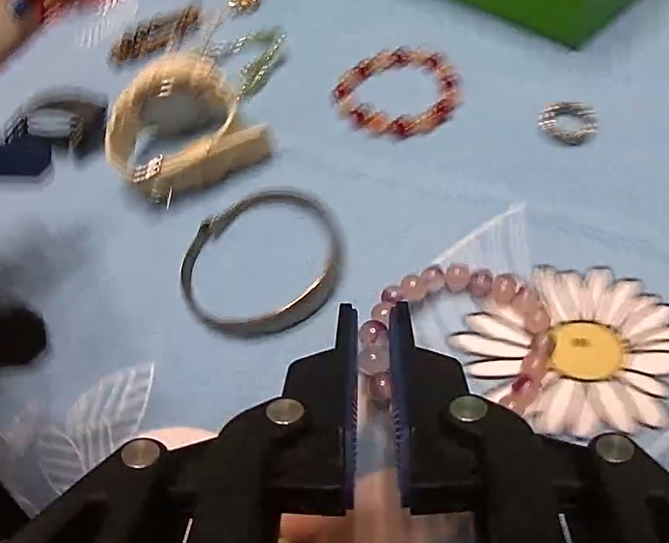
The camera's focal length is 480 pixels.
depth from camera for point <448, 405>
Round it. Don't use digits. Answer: nine centimetres
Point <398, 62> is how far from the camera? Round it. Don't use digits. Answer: twenty-two centimetres
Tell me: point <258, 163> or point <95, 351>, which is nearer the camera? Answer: point <95, 351>
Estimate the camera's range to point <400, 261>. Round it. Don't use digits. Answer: sixteen centimetres
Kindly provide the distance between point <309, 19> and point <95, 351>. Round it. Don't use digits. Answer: twenty-two centimetres
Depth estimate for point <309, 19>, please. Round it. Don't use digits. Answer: twenty-six centimetres
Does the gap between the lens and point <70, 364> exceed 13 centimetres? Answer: yes
